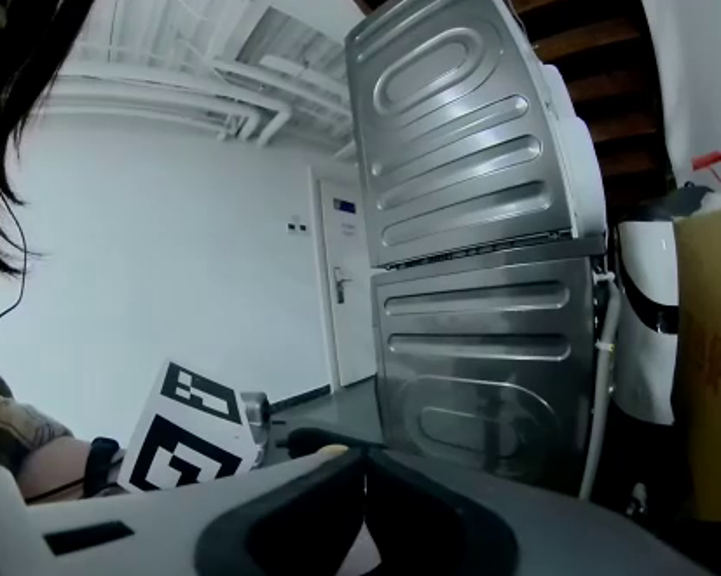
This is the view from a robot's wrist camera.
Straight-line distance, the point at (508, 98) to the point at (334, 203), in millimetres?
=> 2116
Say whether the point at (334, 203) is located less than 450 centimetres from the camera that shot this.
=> Yes
